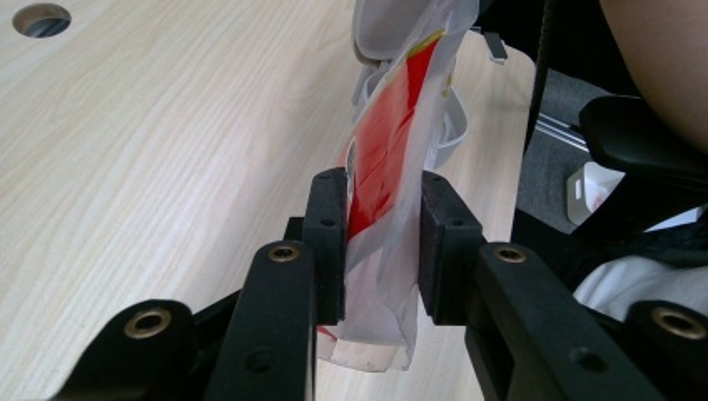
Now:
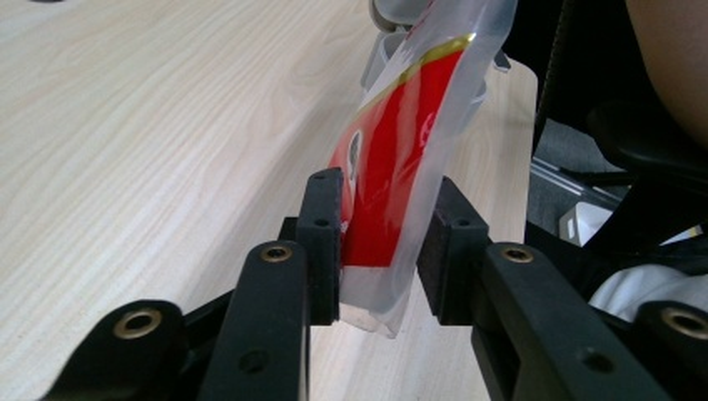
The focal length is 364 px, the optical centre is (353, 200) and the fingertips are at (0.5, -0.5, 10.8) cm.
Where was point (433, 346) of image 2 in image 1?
[426, 345]
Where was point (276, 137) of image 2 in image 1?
[273, 164]
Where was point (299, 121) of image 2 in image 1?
[295, 143]
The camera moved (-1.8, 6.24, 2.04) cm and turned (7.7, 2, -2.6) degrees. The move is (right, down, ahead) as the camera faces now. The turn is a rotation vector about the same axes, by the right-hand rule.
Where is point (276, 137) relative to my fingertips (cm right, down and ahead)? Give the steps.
Same point in image 1: (273, 164)
Lens distortion: small
Without the rotation = (273, 164) rotated by (-7.7, -2, 2.6) degrees = (261, 209)
Shift in y = 209 - 137 = 72 px
Pixels from centre = 209 - 200 = 9 px
Depth = (focal length * move down - pixels from centre * move ahead) / shift = (364 * 6.24 - 9 * 2.04) / 72 = (2271.36 - 18.36) / 72 = 2253 / 72 = 31.3 cm
Right of the camera = (x - centre x) * depth / focal length = (276 - 353) * 31.3 / 364 = -6.6 cm
Down from the camera = (y - centre y) * depth / focal length = (137 - 200) * 31.3 / 364 = -5.4 cm
Offset = (right, down, depth) - fingertips = (-6.6, -5.4, 31.3) - (0.5, -0.5, 10.8) = (-7.1, -4.9, 20.5) cm
If I closed now, would that point be between the fingertips? no
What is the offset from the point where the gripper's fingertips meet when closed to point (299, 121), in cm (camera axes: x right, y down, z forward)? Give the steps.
Same point in image 1: (295, 143)
Lens distortion: small
Without the rotation = (295, 143) rotated by (-7.7, -2, 2.6) degrees = (284, 189)
Shift in y = 189 - 121 = 68 px
Pixels from centre = 189 - 200 = -11 px
Depth = (focal length * move down - pixels from centre * move ahead) / shift = (364 * 6.24 - (-11) * 2.04) / 68 = (2271.36 - (-22.44)) / 68 = 2293.8 / 68 = 33.7 cm
Right of the camera = (x - centre x) * depth / focal length = (299 - 353) * 33.7 / 364 = -5.0 cm
Down from the camera = (y - centre y) * depth / focal length = (121 - 200) * 33.7 / 364 = -7.3 cm
Offset = (right, down, depth) - fingertips = (-5.0, -7.3, 33.7) - (0.5, -0.5, 10.8) = (-5.5, -6.8, 22.9) cm
If I closed now, would that point be between the fingertips? no
